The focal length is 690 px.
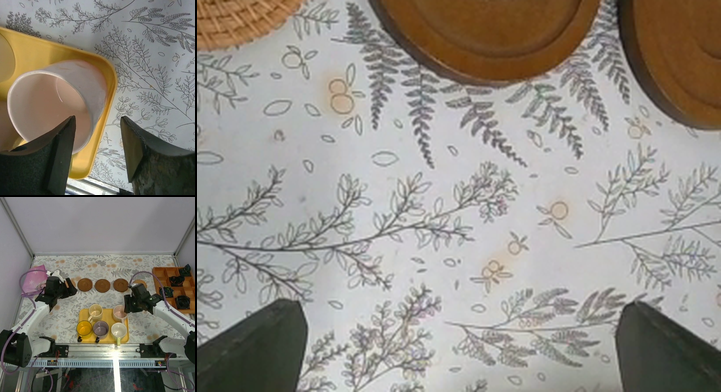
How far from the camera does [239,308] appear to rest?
25.0 centimetres

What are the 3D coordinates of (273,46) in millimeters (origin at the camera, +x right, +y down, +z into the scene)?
(-68, -55, 257)

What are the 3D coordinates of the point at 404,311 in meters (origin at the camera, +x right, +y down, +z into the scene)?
(-0.021, 0.047, 0.274)

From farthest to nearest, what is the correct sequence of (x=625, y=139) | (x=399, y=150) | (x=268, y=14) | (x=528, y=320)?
(x=625, y=139) → (x=528, y=320) → (x=399, y=150) → (x=268, y=14)

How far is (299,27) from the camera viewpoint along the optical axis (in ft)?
0.856

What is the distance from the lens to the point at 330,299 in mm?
263

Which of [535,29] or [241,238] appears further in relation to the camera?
[535,29]

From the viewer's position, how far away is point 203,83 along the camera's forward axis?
0.810ft

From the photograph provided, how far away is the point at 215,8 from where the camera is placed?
24.2cm

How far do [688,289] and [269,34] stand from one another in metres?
0.224

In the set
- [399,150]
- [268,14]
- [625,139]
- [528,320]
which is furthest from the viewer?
[625,139]

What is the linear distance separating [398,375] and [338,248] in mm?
57

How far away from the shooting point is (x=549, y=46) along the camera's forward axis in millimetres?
290

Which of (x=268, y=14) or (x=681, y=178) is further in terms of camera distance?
(x=681, y=178)

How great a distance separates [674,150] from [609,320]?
0.089 meters

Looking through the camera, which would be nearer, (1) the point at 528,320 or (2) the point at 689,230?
(1) the point at 528,320

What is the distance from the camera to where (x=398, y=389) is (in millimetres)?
273

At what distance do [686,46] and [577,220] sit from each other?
0.325ft

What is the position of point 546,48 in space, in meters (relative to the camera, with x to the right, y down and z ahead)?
(0.037, -0.062, 0.290)

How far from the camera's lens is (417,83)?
0.915 feet

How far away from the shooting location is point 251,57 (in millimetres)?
254

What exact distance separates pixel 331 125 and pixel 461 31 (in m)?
0.065

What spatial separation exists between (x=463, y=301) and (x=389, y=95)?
0.089 metres
